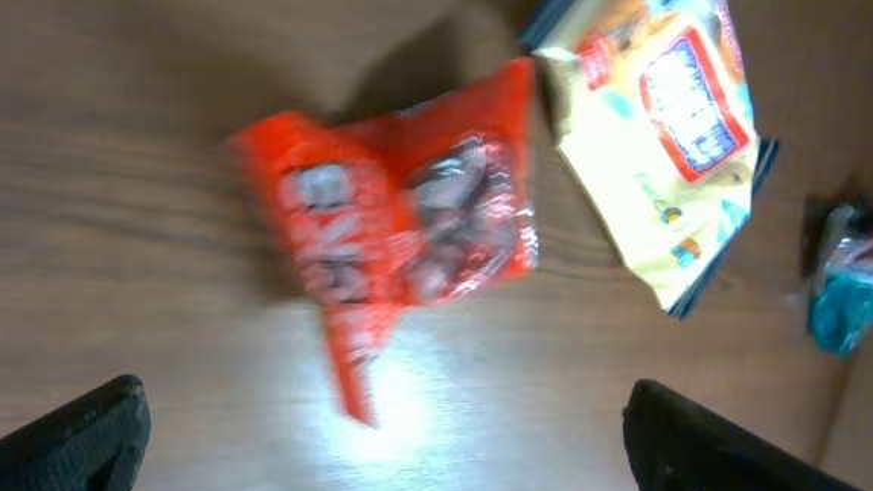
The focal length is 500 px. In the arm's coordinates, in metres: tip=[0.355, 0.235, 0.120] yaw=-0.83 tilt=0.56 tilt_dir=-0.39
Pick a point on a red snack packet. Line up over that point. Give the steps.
Red snack packet: pixel (393, 191)
Spot straight below the gripper: (233, 254)
Gap right in the picture ≈ 0.056 m
Gap up in the picture ≈ 0.027 m
Picture right, in the arm's axes = (cos(yaw), sin(yaw)) = (cos(-0.83), sin(-0.83)) = (0.675, -0.738)
Picture up, in the arm's axes = (-sin(yaw), cos(yaw)) = (0.738, 0.675)
Move = gap right * picture right + gap up * picture up = 0.056 * (0.675, -0.738) + 0.027 * (0.738, 0.675) = (0.058, -0.023) m
Target = tip + move = (0.355, 0.235) + (0.058, -0.023) = (0.413, 0.212) m
Length of the move = sqrt(0.058^2 + (-0.023)^2) = 0.062 m
Lined up before the move (within 0.02 m)? 0.062 >= 0.02, so no
